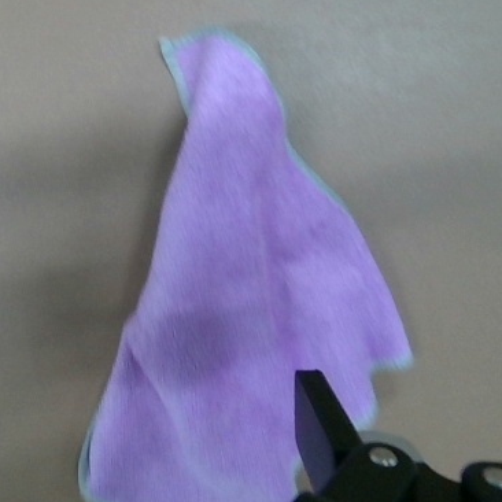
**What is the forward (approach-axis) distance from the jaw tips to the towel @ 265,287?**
Ignoring sideways offset, the towel @ 265,287 is ahead of the fingertips along the gripper's pointing direction by 9.6 cm.

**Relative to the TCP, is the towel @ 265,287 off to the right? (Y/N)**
Y.

